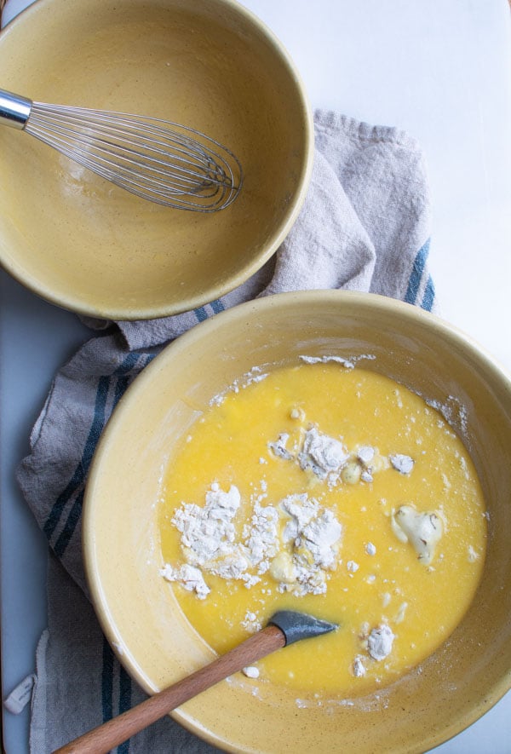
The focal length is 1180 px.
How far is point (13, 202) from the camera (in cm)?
78.5
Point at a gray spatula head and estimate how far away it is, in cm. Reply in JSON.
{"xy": [300, 625], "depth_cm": 75.7}
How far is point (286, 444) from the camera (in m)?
0.79
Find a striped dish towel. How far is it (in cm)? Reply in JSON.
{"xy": [89, 387], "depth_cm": 80.4}
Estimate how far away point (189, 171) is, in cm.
79.8
